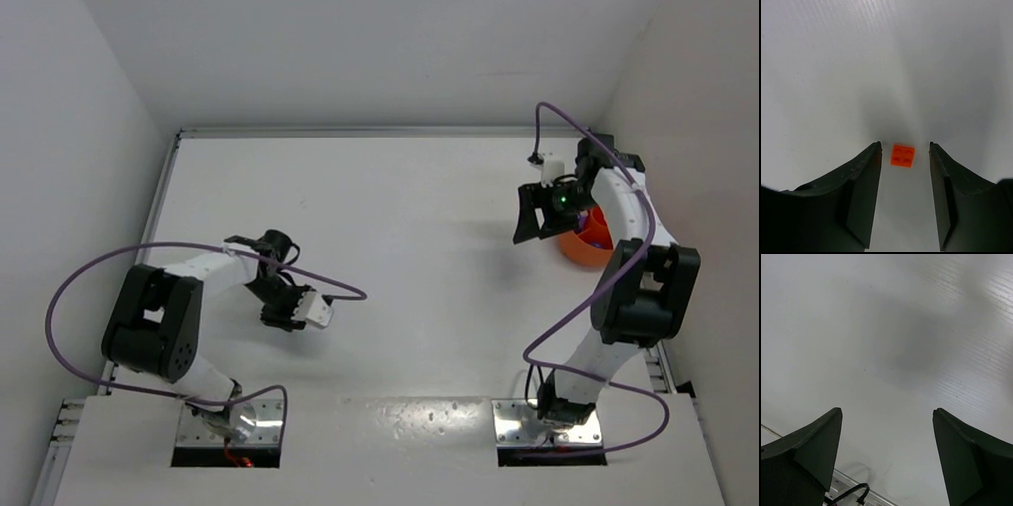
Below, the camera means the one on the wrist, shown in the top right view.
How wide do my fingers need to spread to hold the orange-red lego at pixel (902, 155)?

Maybe 1.7 centimeters.

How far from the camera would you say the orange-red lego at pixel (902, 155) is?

The camera is 15.7 centimeters from the orange-red lego at pixel (902, 155).

